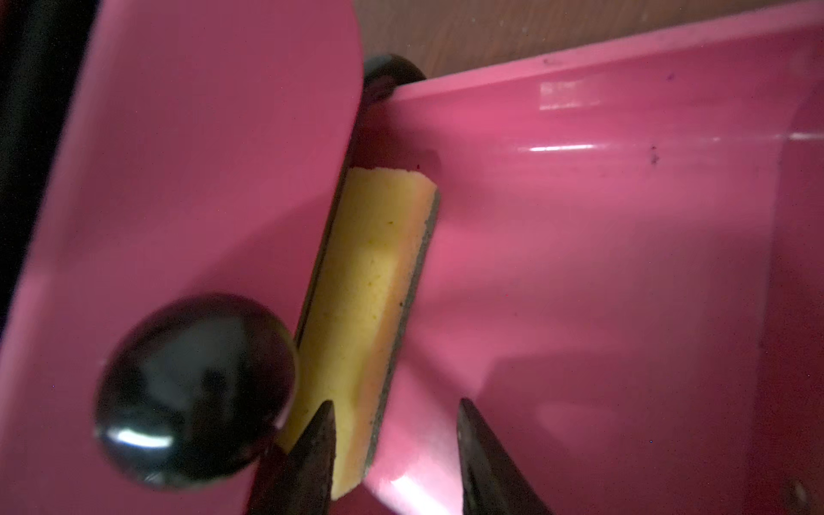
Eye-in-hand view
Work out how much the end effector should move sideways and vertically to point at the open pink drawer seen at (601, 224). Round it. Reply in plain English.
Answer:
The planar move that aligns the end effector with the open pink drawer seen at (601, 224) is 7 cm right and 5 cm up.
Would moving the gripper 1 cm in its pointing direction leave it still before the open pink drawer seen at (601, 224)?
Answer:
yes
